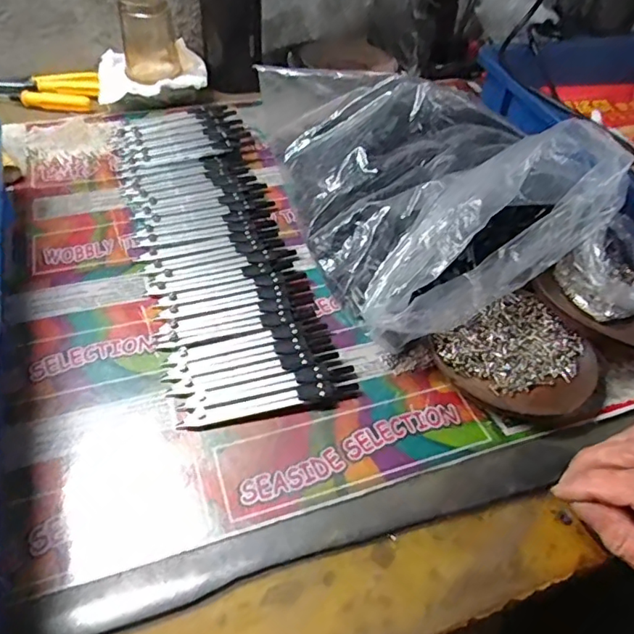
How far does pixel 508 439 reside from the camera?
354 millimetres

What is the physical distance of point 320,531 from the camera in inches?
12.14

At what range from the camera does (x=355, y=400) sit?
1.204ft

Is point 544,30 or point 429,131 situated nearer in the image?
point 429,131

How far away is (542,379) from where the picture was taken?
37.8cm

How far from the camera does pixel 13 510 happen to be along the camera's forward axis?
0.991ft

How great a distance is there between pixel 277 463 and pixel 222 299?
0.135 metres

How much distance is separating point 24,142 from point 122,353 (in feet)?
0.957

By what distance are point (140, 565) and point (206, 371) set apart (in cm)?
12.2

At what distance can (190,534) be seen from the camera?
0.988ft

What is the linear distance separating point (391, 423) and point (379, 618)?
11.3cm

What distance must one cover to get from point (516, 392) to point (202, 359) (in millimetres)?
212

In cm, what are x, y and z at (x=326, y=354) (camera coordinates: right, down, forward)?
(0.7, 2.6, 38.3)

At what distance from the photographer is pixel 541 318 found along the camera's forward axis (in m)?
0.406

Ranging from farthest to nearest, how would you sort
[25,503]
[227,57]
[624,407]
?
[227,57]
[624,407]
[25,503]

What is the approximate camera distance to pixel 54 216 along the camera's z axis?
46.6cm

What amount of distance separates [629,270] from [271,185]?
32.0 cm

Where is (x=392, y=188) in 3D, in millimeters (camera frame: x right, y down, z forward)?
(62, -104, 443)

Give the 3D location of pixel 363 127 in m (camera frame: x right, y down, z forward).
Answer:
(0.039, -0.162, 0.462)

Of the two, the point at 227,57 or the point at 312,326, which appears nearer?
the point at 312,326

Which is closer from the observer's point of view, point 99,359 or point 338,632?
point 338,632

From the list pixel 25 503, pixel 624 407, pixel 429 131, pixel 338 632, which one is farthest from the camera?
pixel 429 131

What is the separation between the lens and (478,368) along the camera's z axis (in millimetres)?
375
